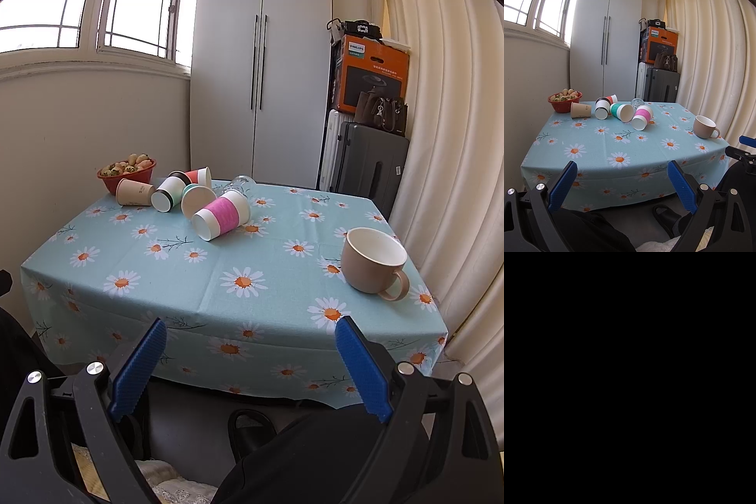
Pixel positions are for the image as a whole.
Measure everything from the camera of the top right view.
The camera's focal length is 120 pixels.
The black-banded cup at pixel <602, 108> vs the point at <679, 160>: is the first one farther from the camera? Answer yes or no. yes
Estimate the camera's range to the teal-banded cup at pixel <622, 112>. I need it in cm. 46.7 centimetres
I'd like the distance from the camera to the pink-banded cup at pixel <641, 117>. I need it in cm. 42.7 centimetres
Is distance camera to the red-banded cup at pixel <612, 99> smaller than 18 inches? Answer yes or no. no
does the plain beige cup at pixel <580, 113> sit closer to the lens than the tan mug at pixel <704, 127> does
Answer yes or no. no
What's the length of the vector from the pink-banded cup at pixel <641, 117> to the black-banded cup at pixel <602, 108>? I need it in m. 0.170 metres
